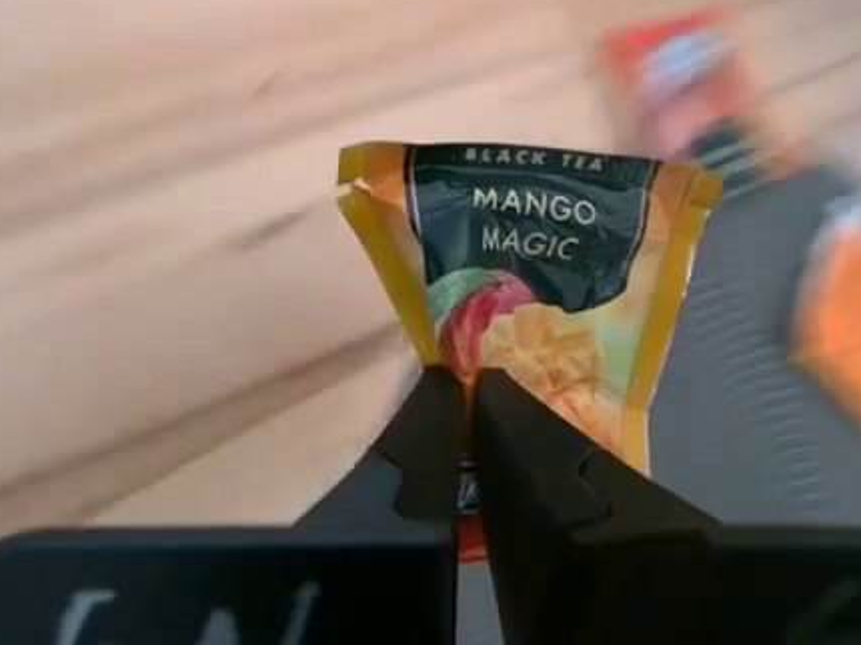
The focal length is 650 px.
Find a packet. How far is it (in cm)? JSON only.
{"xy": [529, 241], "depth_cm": 10.8}
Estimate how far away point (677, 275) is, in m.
0.109
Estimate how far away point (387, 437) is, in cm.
7.9
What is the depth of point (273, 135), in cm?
18.8
